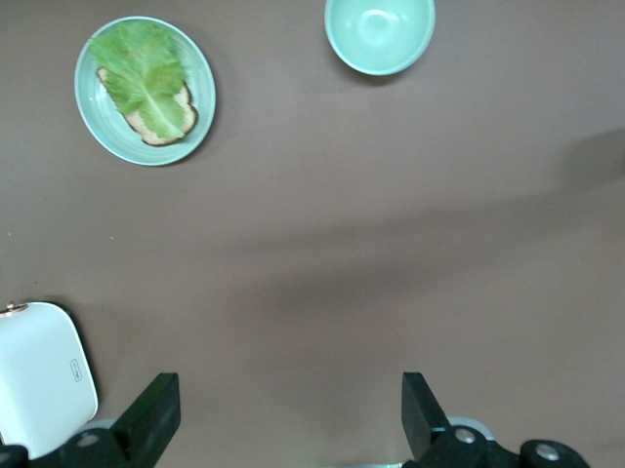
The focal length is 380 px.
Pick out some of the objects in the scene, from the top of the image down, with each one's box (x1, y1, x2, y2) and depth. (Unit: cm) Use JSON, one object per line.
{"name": "mint green bowl", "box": [324, 0, 436, 75], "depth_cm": 51.5}
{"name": "light green plate", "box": [74, 17, 216, 166], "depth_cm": 54.7}
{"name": "green lettuce leaf", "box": [90, 20, 186, 138], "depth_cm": 51.1}
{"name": "bread slice", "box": [97, 67, 198, 146], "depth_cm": 53.6}
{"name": "white toaster", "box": [0, 302, 98, 459], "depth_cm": 55.6}

